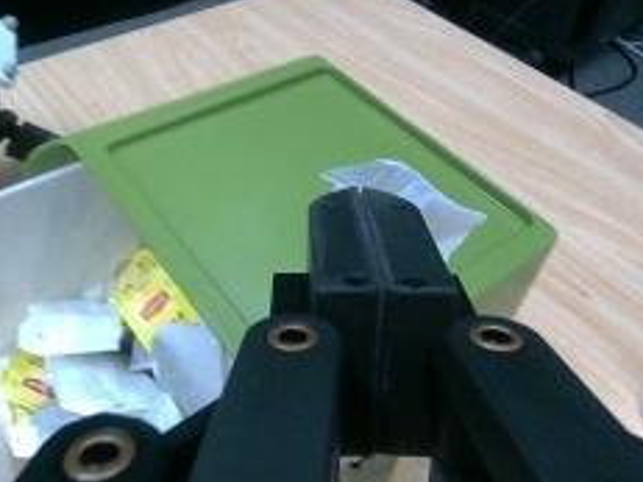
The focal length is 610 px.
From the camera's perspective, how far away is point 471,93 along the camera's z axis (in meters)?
0.498

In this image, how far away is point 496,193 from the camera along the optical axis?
0.223 m

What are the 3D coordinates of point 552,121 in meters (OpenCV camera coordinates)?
(0.182, -0.095, 0.482)

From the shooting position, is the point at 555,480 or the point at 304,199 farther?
the point at 304,199

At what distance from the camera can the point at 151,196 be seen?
0.678 feet

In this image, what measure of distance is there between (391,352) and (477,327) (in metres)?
0.012

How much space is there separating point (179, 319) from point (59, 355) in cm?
5.0

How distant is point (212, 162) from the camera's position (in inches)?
8.71

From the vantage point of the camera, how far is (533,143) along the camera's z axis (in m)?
0.460

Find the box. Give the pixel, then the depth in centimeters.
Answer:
(73, 363), 24.4 centimeters

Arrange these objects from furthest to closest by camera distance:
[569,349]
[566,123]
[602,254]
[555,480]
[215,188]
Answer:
1. [566,123]
2. [602,254]
3. [569,349]
4. [215,188]
5. [555,480]

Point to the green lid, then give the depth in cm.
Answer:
(265, 179), 21.9 cm

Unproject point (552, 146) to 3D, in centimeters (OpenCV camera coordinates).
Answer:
(17.3, -7.1, 45.9)

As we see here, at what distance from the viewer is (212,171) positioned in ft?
0.716

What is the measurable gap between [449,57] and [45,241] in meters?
0.409

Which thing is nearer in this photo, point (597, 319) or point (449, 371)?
point (449, 371)

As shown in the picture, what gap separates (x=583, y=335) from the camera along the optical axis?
0.344m

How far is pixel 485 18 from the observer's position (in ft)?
5.324

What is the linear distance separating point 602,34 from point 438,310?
1.747m

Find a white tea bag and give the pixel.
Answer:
(399,188)
